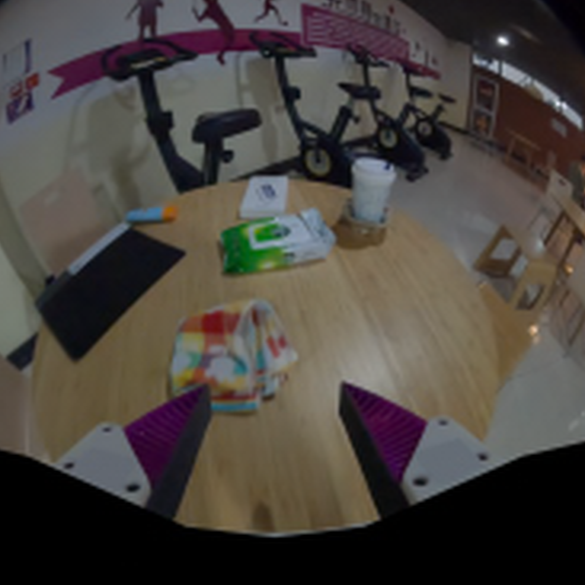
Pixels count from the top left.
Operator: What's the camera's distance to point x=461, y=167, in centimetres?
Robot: approximately 337.3 cm
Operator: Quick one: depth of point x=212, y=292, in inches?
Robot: approximately 18.8 in
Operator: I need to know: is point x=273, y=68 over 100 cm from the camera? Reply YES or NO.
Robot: YES
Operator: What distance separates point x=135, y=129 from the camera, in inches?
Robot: approximately 56.7 in
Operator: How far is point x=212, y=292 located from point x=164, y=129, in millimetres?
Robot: approximately 1266 mm
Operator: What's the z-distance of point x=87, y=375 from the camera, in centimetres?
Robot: approximately 34.6 cm
